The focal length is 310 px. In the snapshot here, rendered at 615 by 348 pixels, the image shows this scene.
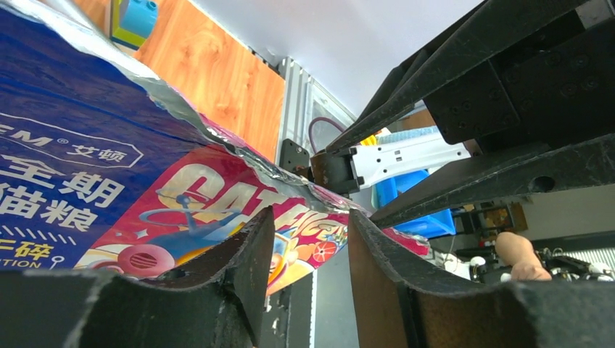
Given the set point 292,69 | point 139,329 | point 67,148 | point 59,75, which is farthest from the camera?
point 292,69

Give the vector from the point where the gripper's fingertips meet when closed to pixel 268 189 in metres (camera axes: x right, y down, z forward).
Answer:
(-0.022, -0.011, 0.013)

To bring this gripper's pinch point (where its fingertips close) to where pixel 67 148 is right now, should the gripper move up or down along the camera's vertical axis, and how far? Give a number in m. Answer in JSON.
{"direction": "up", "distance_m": 0.028}

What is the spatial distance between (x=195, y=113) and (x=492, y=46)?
0.12 m

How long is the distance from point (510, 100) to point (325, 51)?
59.4 centimetres

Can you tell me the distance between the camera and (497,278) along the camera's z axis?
959 mm

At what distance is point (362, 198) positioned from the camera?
77.5cm

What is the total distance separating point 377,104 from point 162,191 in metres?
0.12

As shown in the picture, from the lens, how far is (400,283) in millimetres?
65

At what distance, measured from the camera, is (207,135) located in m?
0.10

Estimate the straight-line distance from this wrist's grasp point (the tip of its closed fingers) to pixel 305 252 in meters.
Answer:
0.09

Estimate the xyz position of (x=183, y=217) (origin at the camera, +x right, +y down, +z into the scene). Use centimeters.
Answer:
(-6.5, 2.0, 15.7)

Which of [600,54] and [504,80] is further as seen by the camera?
[504,80]

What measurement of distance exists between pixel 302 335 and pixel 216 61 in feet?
1.55

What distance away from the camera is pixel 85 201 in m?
0.14

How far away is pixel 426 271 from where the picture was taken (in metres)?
0.08

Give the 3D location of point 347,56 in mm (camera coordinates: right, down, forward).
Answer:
(75, -269, 696)

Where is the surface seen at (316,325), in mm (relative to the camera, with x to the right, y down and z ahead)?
(6, 257, 538)

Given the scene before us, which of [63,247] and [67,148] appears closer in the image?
[67,148]

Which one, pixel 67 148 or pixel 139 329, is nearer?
pixel 139 329

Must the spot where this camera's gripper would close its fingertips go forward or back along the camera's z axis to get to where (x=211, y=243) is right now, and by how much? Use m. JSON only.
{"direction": "forward", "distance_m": 0.027}

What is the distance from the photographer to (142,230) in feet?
0.53

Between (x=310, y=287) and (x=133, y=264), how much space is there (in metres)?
0.41

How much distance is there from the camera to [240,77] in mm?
558

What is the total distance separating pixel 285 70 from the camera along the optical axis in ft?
2.24

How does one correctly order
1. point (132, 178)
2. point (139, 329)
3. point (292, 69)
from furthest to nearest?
1. point (292, 69)
2. point (132, 178)
3. point (139, 329)

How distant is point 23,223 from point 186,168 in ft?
0.28
